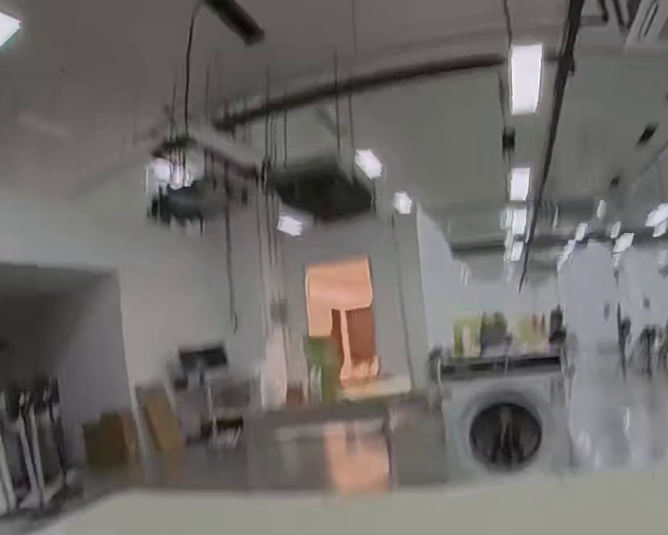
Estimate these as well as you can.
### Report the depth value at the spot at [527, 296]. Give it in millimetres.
It's about 7786 millimetres away.

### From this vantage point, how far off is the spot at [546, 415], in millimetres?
Approximately 1852 millimetres.

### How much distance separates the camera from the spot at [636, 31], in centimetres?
Maybe 295.1 centimetres.

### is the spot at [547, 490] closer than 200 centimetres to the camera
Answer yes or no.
yes

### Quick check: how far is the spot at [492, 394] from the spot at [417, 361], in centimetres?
Best guess: 501.2 centimetres.

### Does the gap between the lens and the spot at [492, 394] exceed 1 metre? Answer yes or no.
yes

